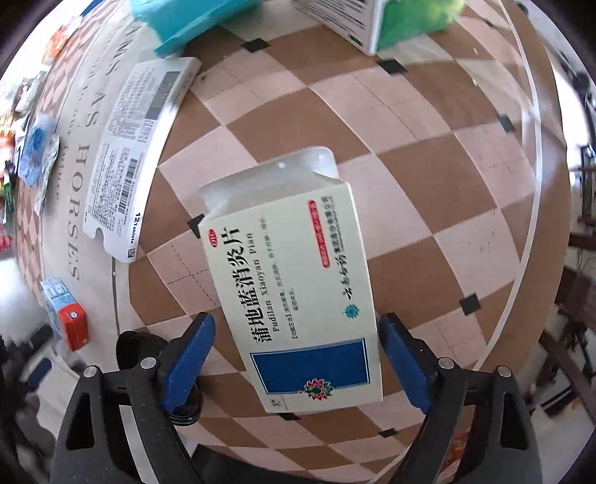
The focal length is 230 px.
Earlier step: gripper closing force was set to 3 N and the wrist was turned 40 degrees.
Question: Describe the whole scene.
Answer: A wide-angle view looks down on a checked surface with a white box of Chinese medicine between two black gripper fingers with blue pads. A white labelled package, a small red and blue box, a teal item and part of a green and white box lie around it. More cluttered items are visible at the left edge, and dark furniture-like shapes at the right.

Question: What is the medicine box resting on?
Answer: It is resting on the brown and beige checked surface.

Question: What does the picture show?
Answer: A gripper's black and blue fingers are on either side of a white medicine box on a brown and beige checked surface.

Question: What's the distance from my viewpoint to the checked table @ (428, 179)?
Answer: 3.4 in

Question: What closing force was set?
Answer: 3 N

